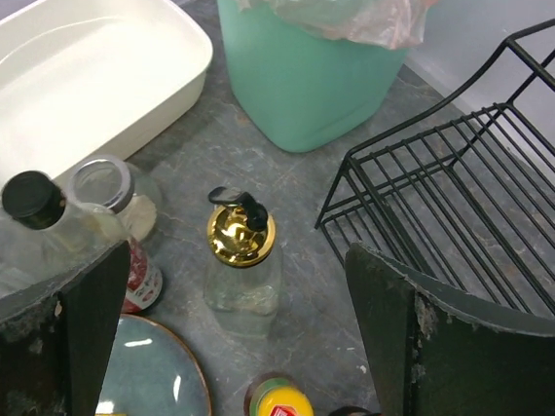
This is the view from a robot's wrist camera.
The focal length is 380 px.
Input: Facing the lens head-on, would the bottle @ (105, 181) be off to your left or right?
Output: right
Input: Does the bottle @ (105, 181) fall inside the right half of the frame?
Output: no
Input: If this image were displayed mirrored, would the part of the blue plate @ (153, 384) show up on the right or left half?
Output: right
